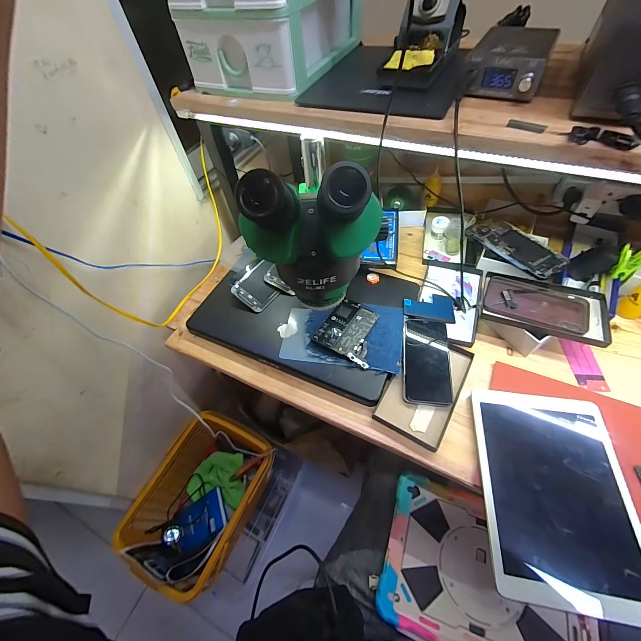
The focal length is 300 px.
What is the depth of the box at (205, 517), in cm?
81.1
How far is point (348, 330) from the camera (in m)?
0.519
